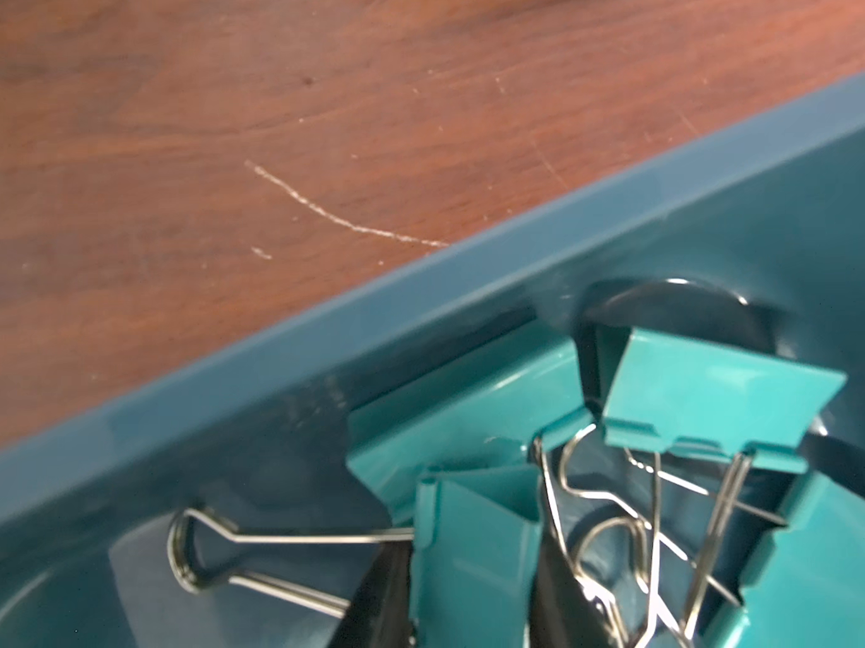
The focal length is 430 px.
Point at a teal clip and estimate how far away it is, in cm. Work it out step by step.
Location: (476, 510)
Edge pixels: (413, 553), (537, 558)
Size in the image = sqrt((537 - 413)^2 + (558 - 553)^2) = 124 px
Real size ≈ 2.3 cm
Distance = focal length * real size / size in the image = 430 * 2.3 / 124 = 8.0 cm
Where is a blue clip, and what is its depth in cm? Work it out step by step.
Location: (699, 399)
Edge pixels: (601, 383), (814, 416)
Size in the image = sqrt((814 - 601)^2 + (416 - 383)^2) = 216 px
Real size ≈ 5.3 cm
Distance = focal length * real size / size in the image = 430 * 5.3 / 216 = 10.6 cm
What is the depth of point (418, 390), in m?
0.091
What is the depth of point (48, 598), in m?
0.090
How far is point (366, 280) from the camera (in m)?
0.102
